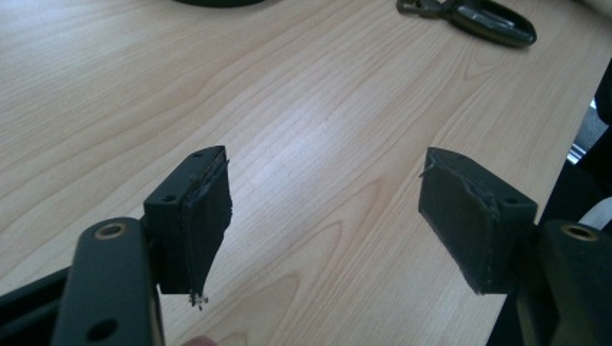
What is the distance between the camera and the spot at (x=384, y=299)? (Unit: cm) 16.6 cm
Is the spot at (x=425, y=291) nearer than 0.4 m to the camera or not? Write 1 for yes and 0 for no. 1
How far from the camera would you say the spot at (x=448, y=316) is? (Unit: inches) 6.7 in
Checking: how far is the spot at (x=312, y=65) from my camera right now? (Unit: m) 0.235 m
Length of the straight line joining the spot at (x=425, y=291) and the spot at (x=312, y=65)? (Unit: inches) 6.7 in
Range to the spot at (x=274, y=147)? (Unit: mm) 195 mm
